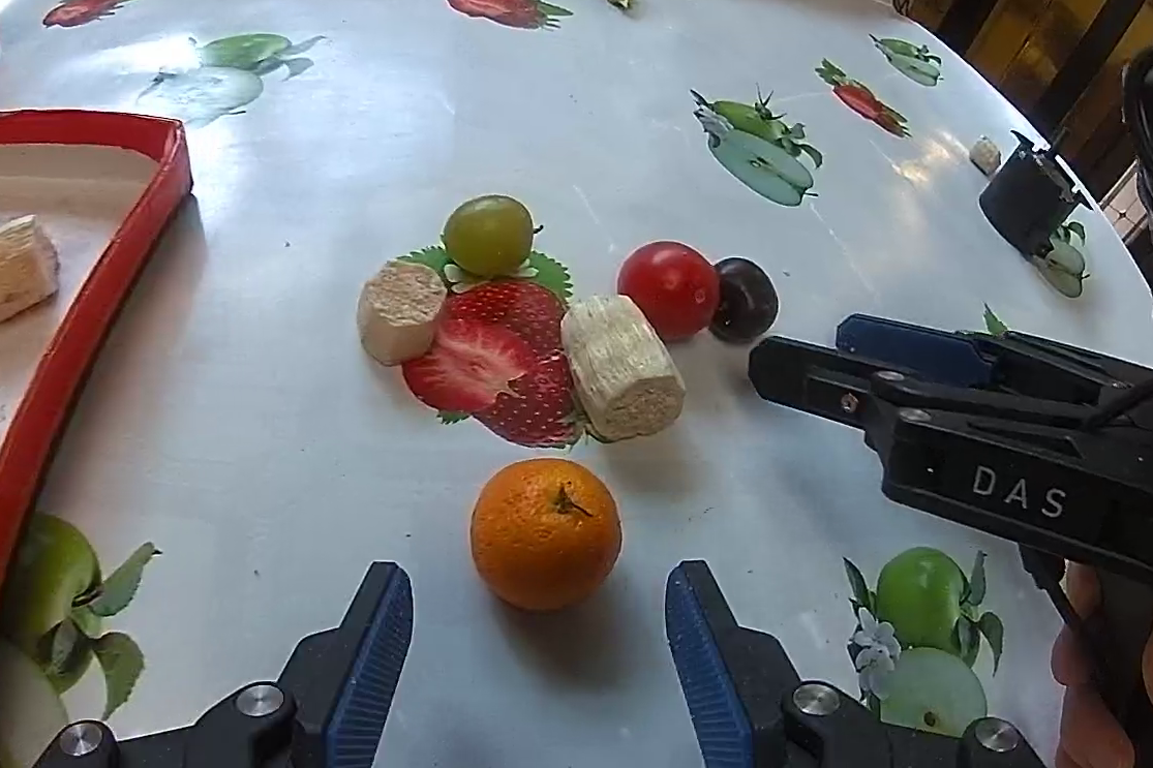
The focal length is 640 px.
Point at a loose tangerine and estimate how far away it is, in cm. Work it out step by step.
Location: (546, 533)
Endpoints: (546, 458), (546, 613)
Apparent span = 613 - 458 = 155 px
True span ≈ 3.5 cm
Distance from the camera = focal length * true span / apparent span = 640 * 3.5 / 155 = 14.5 cm
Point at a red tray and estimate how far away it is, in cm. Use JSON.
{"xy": [84, 314], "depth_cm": 13.5}
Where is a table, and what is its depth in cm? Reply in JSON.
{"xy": [528, 128], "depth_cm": 25.3}
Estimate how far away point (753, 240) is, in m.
0.247
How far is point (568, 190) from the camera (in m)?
0.235
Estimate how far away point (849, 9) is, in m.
0.517
